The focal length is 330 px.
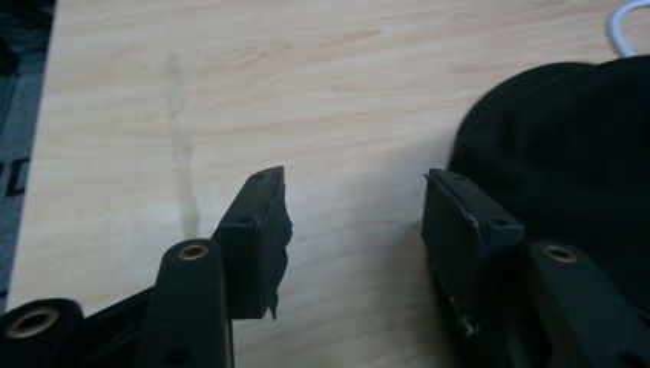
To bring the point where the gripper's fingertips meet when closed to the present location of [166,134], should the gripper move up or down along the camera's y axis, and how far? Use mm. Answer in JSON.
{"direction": "up", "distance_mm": 36}

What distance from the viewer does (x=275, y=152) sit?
19.5 cm

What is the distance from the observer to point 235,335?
14.7 cm

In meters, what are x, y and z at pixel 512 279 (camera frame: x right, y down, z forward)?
(0.042, 0.021, 0.073)

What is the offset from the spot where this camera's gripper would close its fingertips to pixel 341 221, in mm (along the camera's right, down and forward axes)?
(-1, 14, 64)

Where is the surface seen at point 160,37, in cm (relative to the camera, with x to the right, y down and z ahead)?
(-11.8, -10.6, 23.8)

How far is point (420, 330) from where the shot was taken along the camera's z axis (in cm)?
15.2

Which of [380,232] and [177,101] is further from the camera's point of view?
[177,101]

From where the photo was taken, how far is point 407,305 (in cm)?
15.8

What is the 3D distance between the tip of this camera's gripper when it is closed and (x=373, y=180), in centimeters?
8.0

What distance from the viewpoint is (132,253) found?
0.532 ft

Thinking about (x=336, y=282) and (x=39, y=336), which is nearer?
(x=39, y=336)

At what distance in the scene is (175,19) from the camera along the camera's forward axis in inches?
9.82

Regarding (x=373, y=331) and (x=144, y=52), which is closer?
(x=373, y=331)

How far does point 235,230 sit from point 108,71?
208 mm

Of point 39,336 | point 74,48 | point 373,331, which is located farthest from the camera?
point 74,48

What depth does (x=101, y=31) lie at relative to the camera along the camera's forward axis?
9.41 inches

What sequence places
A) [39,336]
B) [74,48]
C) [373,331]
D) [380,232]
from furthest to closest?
1. [74,48]
2. [380,232]
3. [373,331]
4. [39,336]

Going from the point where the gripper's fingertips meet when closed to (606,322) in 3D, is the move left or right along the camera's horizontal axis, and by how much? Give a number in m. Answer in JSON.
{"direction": "right", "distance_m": 0.033}

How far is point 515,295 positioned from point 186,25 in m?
0.268

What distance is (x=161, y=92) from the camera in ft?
0.696

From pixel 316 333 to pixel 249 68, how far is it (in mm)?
173

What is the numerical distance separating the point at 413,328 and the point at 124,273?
138 millimetres

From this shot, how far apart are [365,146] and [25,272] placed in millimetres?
184

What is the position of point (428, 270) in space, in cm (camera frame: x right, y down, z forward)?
(5.3, 4.4, 16.7)

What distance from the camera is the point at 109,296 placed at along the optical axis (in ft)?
0.499
